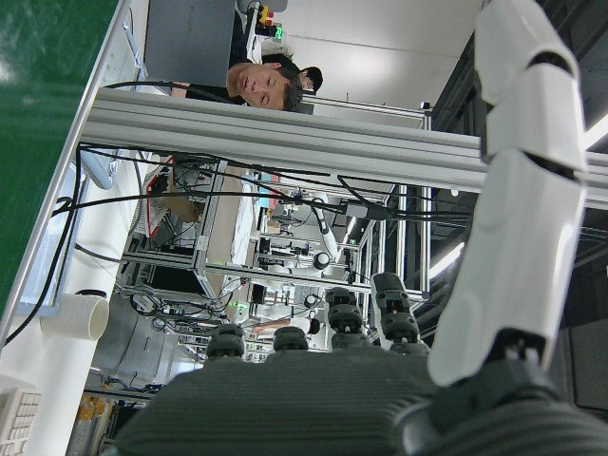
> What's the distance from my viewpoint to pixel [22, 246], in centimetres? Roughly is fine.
29cm
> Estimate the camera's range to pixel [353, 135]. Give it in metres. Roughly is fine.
0.51m
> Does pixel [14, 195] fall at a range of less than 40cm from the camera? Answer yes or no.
yes
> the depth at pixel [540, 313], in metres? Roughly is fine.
0.07m
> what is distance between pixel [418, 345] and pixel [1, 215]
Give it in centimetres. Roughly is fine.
25cm
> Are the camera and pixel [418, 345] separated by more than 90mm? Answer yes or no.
yes
